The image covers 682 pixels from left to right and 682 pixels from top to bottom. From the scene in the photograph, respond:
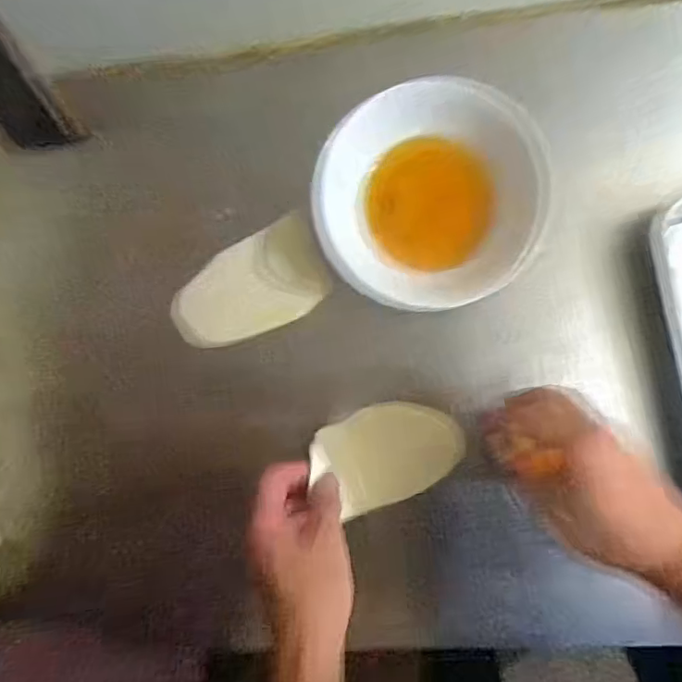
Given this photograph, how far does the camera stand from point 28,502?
0.64 meters

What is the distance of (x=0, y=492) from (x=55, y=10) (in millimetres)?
619

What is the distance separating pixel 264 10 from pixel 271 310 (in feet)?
2.25

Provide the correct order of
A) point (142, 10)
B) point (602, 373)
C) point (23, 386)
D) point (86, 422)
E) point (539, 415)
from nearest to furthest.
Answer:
point (539, 415), point (602, 373), point (23, 386), point (86, 422), point (142, 10)

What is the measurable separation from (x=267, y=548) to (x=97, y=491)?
0.43 meters

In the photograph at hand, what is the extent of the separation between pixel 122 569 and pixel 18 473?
19.6 cm

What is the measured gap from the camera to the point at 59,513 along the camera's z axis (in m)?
0.67

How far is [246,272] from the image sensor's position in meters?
0.55

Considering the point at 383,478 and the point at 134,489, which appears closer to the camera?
the point at 383,478

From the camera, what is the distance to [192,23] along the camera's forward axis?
89.9cm

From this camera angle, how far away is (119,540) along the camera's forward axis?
733 mm

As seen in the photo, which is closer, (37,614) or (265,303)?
(265,303)

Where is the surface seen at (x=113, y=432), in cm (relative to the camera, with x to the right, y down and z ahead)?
(-29.9, 12.0, 73.1)

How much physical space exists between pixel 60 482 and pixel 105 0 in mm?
668

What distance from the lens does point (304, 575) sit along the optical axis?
376 millimetres

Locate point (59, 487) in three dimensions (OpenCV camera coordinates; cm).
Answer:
(-34.1, 17.7, 67.5)

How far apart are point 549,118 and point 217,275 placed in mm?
351

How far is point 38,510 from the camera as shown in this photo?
64.9cm

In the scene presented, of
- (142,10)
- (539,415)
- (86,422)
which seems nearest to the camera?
(539,415)

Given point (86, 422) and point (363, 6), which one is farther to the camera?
point (363, 6)

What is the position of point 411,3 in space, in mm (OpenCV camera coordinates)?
(135, -649, 1065)

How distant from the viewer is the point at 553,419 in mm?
381

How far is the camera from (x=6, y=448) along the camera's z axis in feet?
2.02
